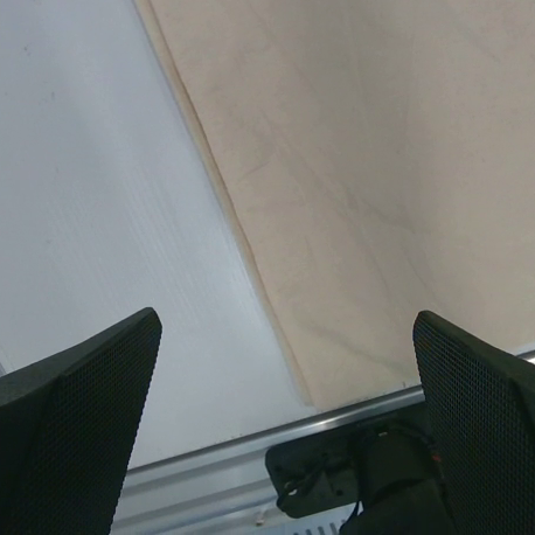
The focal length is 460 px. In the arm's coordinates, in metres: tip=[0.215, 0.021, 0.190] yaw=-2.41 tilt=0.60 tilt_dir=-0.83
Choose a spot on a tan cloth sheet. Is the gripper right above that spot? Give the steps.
Tan cloth sheet: at (430, 140)
Going straight down, the gripper lands at: (289, 220)
Error right in the picture ≈ 0.095 m
Error up in the picture ≈ 0.055 m
Picture right, in the arm's axes = (cos(yaw), sin(yaw)) = (cos(-2.41), sin(-2.41)) = (-0.744, -0.668)
Picture up, in the arm's axes = (-sin(yaw), cos(yaw)) = (0.668, -0.744)
Move = error right × picture right + error up × picture up = 0.095 × (-0.744, -0.668) + 0.055 × (0.668, -0.744) = (-0.034, -0.104) m
New position = tip + move = (0.215, 0.021) + (-0.034, -0.104) = (0.181, -0.083) m
Distance to move = √((-0.034)² + (-0.104)²) = 0.109 m
Lined up (within 0.02 m)? 0.109 ≥ 0.02, so no
